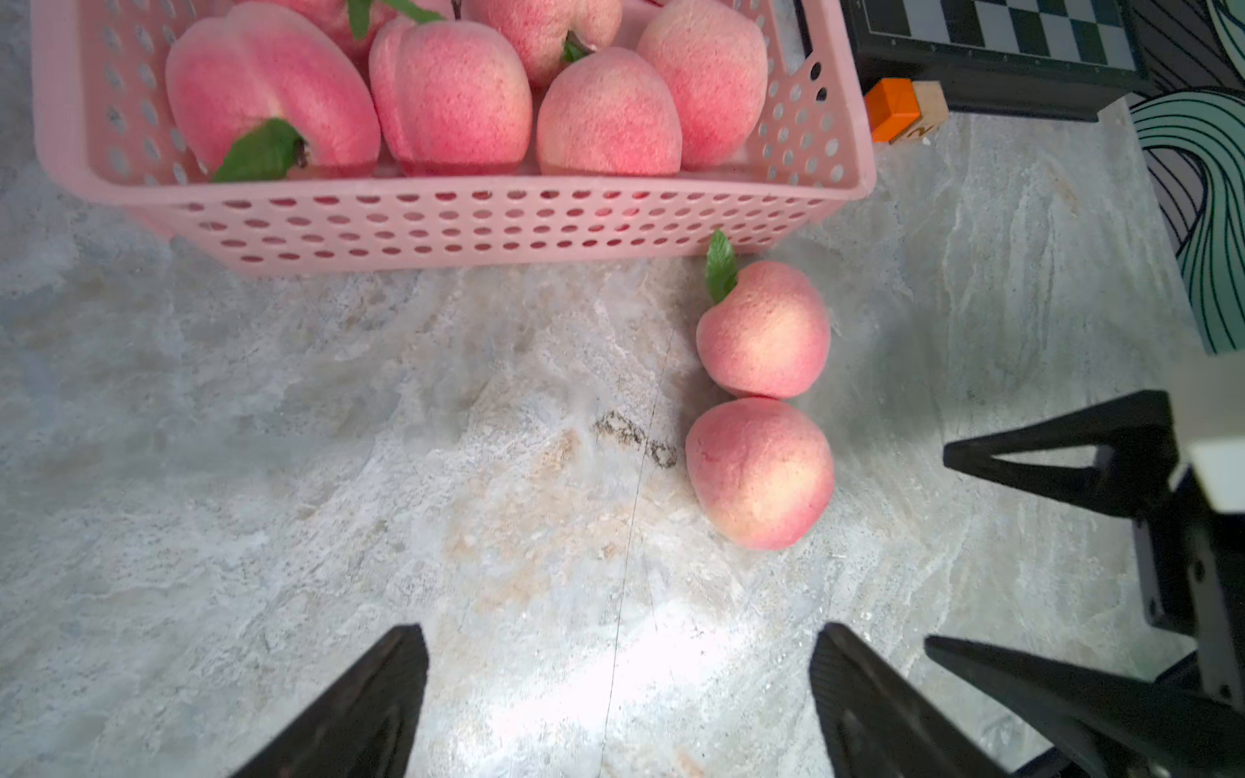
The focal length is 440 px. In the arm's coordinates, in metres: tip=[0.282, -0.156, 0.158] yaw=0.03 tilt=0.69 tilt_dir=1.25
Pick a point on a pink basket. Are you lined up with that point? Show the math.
Pink basket: pixel (471, 222)
Going straight down, the gripper lands at: (540, 543)
Offset right in the image ≈ -0.040 m
Offset up in the image ≈ 0.138 m
Image right, in the arm's axes = (cos(yaw), sin(yaw)) = (cos(0.03), sin(0.03)) = (1.000, 0.030)
Image up, in the arm's axes = (-sin(yaw), cos(yaw)) = (-0.030, 1.000)
Move = offset right × image right + offset up × image up = -0.040 × (1.000, 0.030) + 0.138 × (-0.030, 1.000) = (-0.044, 0.137) m
New position = tip + move = (0.282, -0.156) + (-0.044, 0.137) = (0.238, -0.019) m
Distance to move = √((-0.044)² + 0.137²) = 0.144 m
Lined up (within 0.02 m)? 0.144 ≥ 0.02, so no
